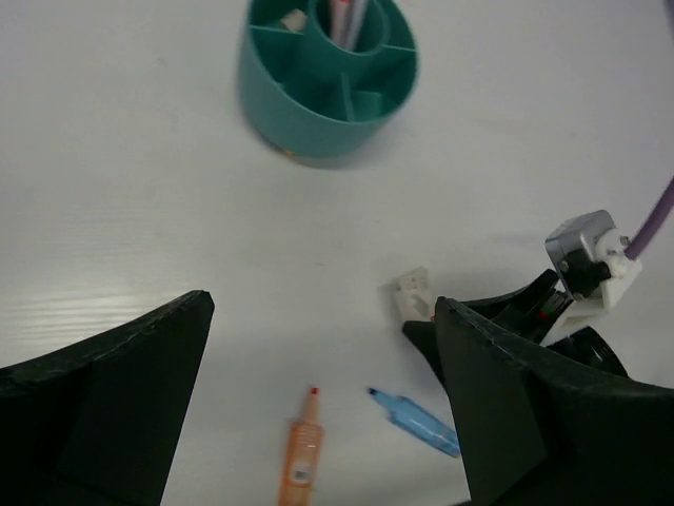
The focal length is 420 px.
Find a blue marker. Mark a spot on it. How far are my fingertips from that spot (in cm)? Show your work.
Where the fingertips would meet: pixel (320, 303), depth ≈ 14.9 cm
Blue marker: pixel (411, 416), depth ≈ 38.2 cm
Forward = object depth - fingertip depth = 38.2 - 14.9 = 23.3 cm
Right of the fingertips ≈ 7.5 cm
Down from the fingertips ≈ 13.2 cm
Straight-line distance = √(forward² + right² + down²) = √(23.3² + 7.5² + 13.2²) = 27.8 cm
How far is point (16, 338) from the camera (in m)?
0.296
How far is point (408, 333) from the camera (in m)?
0.354
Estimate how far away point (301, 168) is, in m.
0.401
